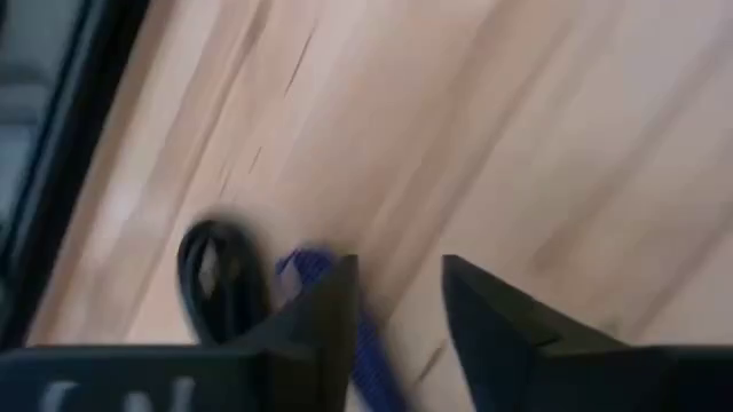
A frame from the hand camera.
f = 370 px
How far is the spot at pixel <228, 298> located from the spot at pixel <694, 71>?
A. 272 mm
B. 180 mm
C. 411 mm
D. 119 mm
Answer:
B
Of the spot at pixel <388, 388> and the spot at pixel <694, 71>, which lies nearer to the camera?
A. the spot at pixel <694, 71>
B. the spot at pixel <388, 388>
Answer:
A
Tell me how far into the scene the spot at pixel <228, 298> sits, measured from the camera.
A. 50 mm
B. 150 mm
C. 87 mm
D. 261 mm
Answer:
B
